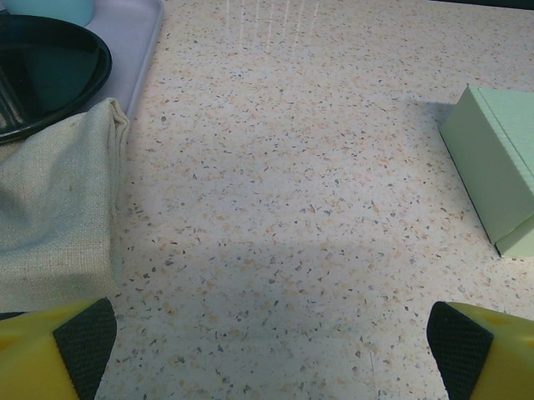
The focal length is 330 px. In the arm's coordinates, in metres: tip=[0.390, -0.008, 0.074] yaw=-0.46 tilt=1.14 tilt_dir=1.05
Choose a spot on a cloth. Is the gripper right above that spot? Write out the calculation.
Cloth: pixel (60, 175)
Spot straight below the gripper: (253, 364)
Error right in the image ~ -0.098 m
Error up in the image ~ 0.072 m
Image right, in the arm's axes = (cos(yaw), sin(yaw)) = (cos(-0.46), sin(-0.46)) = (0.896, -0.444)
Image up, in the arm's axes = (-sin(yaw), cos(yaw)) = (0.444, 0.896)
Move = error right * image right + error up * image up = -0.098 * (0.896, -0.444) + 0.072 * (0.444, 0.896) = (-0.056, 0.108) m
Target = tip + move = (0.390, -0.008) + (-0.056, 0.108) = (0.334, 0.100) m
Length of the move = sqrt((-0.056)**2 + 0.108**2) = 0.122 m
Lined up (within 0.02 m)? 0.122 >= 0.02, so no
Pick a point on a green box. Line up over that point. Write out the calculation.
Green box: pixel (486, 131)
Spot straight below the gripper: (253, 364)
Error right in the image ~ 0.138 m
Error up in the image ~ 0.127 m
Image right, in the arm's axes = (cos(yaw), sin(yaw)) = (cos(-0.46), sin(-0.46)) = (0.896, -0.444)
Image up, in the arm's axes = (-sin(yaw), cos(yaw)) = (0.444, 0.896)
Move = error right * image right + error up * image up = 0.138 * (0.896, -0.444) + 0.127 * (0.444, 0.896) = (0.180, 0.053) m
Target = tip + move = (0.390, -0.008) + (0.180, 0.053) = (0.570, 0.045) m
Length of the move = sqrt(0.180**2 + 0.053**2) = 0.188 m
Lined up before moving (within 0.02 m)? 0.188 >= 0.02, so no
